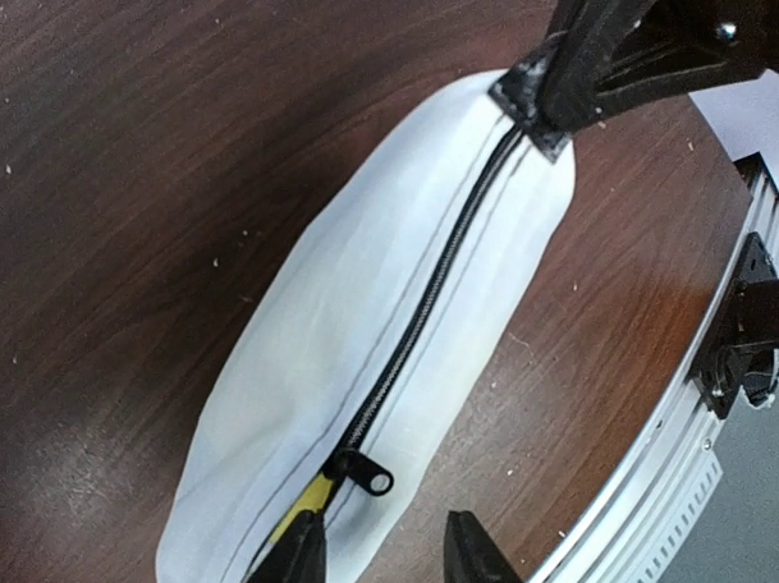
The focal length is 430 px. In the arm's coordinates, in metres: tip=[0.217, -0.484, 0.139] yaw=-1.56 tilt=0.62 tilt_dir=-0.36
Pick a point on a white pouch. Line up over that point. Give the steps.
White pouch: pixel (379, 321)
Spot straight below the gripper: (370, 511)
Error right in the picture ≈ 0.001 m
Error up in the picture ≈ 0.051 m
Picture right, in the arm's axes = (cos(yaw), sin(yaw)) = (cos(-1.56), sin(-1.56)) = (0.011, -1.000)
Picture up, in the arm's axes = (-sin(yaw), cos(yaw)) = (1.000, 0.011)
Move = error right · picture right + error up · picture up = 0.001 · (0.011, -1.000) + 0.051 · (1.000, 0.011) = (0.051, 0.000) m
Goal = tip + move = (0.217, -0.484) + (0.051, 0.000) = (0.268, -0.484) m
Length of the move = √(0.051² + 0.000²) = 0.051 m
Lined up before the move (within 0.02 m)? 0.051 ≥ 0.02, so no
